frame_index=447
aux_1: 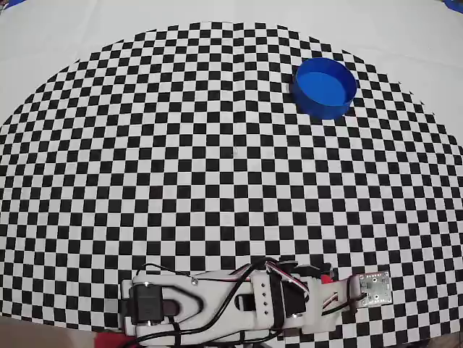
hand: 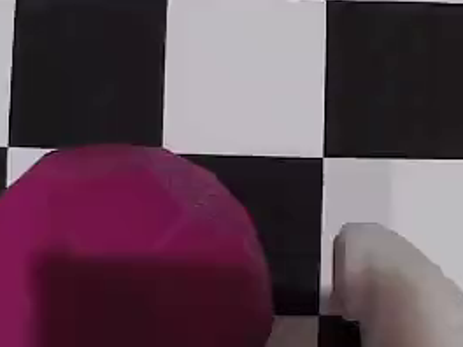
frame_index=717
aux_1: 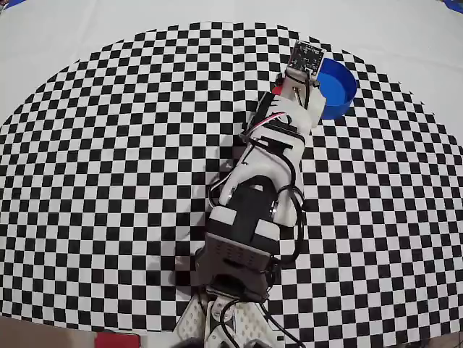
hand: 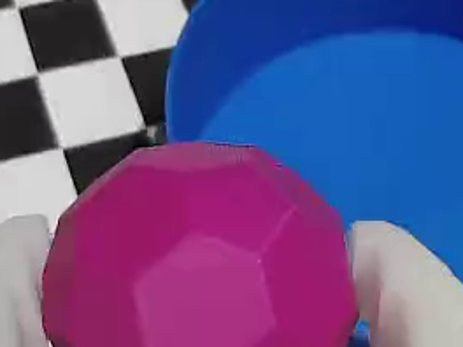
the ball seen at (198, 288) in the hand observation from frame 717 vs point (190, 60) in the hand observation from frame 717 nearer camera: ball seen at (198, 288) in the hand observation from frame 717
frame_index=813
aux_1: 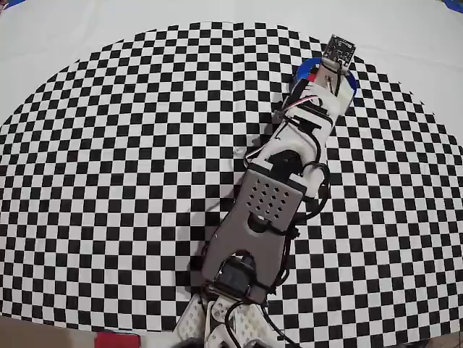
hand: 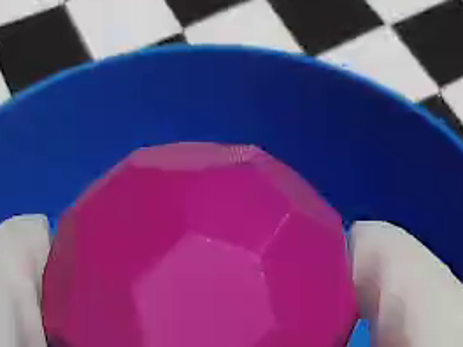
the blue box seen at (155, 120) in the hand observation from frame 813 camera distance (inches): 7
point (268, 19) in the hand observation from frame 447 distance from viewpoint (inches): 5
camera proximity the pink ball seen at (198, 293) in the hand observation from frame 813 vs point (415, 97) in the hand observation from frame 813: pink ball seen at (198, 293) in the hand observation from frame 813
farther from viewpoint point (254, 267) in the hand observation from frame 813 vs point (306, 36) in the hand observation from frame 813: point (306, 36) in the hand observation from frame 813
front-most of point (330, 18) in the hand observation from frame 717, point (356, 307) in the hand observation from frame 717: point (356, 307) in the hand observation from frame 717
